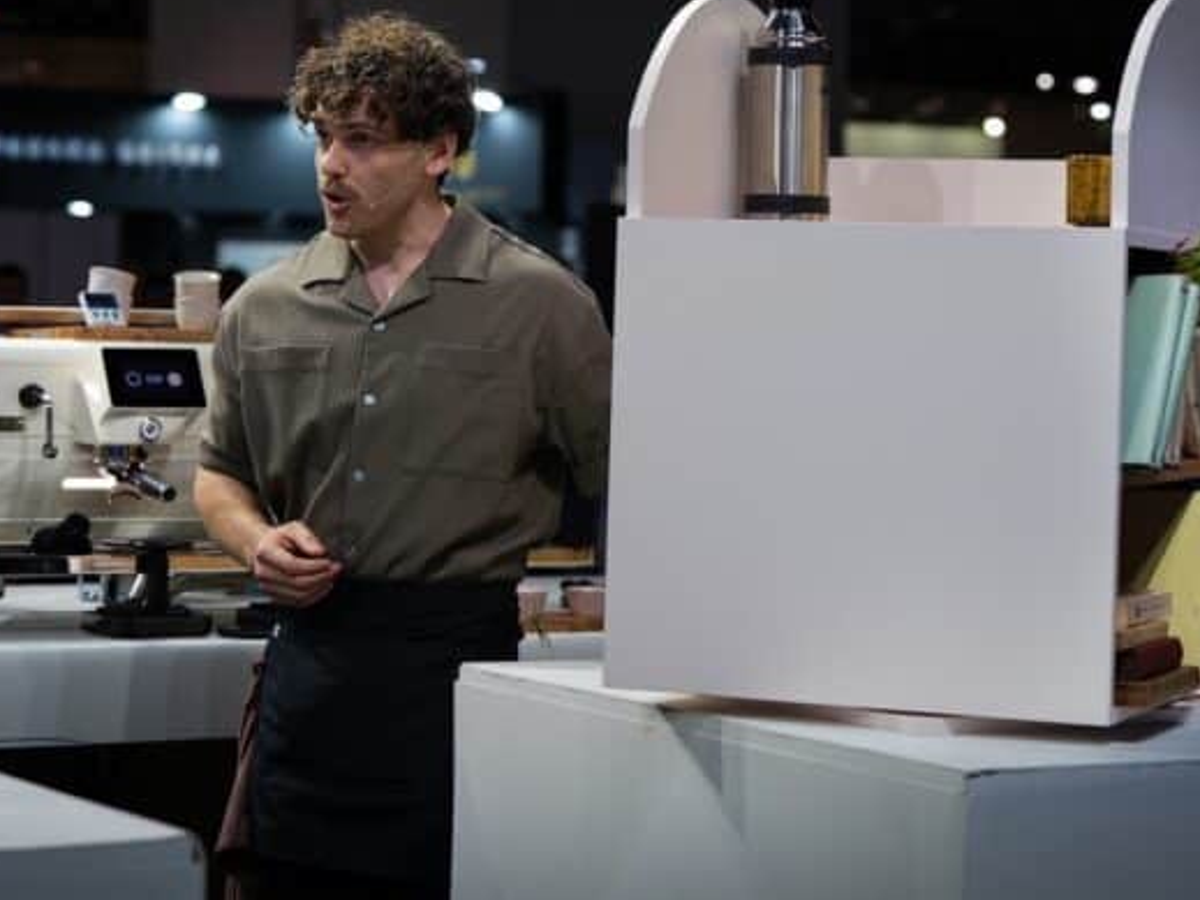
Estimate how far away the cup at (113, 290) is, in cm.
540.0
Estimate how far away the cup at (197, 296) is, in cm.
540.0
